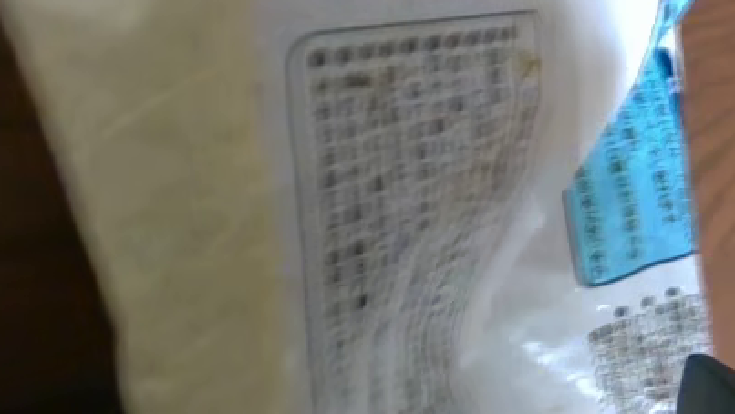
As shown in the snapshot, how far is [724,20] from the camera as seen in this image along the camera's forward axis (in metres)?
0.24

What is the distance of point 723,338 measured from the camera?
276 mm

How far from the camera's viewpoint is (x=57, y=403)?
0.294 ft

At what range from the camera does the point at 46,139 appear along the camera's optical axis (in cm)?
8.6

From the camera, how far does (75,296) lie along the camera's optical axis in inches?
3.53

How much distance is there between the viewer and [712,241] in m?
0.25

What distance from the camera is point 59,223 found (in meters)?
0.09

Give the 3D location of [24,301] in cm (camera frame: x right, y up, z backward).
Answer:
(-4.7, -1.3, -8.6)

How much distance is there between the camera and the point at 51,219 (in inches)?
3.42

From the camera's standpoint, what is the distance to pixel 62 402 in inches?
3.54

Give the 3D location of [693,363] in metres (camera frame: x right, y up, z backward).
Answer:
(0.049, -0.024, -0.085)
